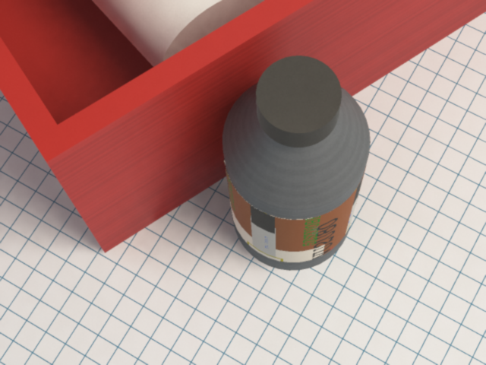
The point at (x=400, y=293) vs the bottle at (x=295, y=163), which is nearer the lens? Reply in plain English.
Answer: The bottle at (x=295, y=163), by the look of it.
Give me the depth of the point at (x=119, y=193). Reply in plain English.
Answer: It's roughly 389mm from the lens.
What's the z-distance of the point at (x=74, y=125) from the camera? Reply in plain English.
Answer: Somewhere near 330mm.
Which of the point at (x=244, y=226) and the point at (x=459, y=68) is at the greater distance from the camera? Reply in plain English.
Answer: Farther: the point at (x=459, y=68)
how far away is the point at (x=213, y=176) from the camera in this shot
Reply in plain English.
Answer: It's about 440mm away.
